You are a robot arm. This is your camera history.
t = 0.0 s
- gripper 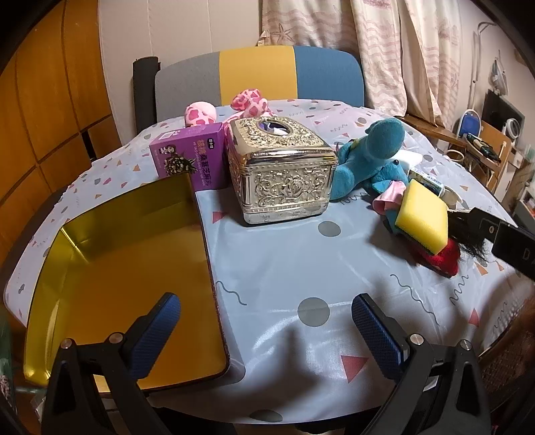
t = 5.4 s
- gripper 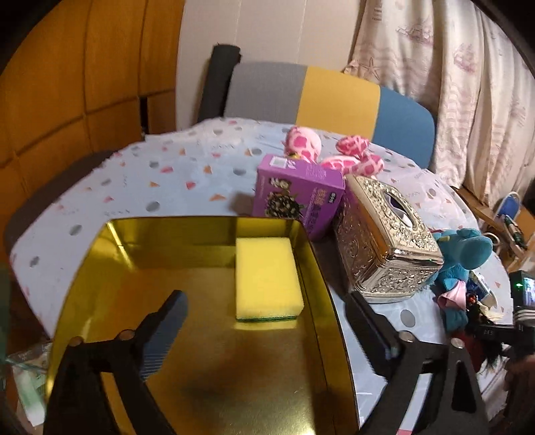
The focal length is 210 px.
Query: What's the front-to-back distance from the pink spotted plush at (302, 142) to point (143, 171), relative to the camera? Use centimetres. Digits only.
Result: 9.2
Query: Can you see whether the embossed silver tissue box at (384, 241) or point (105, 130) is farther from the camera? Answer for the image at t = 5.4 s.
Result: point (105, 130)
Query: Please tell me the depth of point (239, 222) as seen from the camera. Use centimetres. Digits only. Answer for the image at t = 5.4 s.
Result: 25.9
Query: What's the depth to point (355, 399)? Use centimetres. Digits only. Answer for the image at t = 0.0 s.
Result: 11.5
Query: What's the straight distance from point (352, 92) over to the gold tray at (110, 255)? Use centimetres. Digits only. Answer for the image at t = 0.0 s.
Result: 116.0
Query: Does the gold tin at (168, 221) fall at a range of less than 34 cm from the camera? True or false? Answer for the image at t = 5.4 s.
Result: true
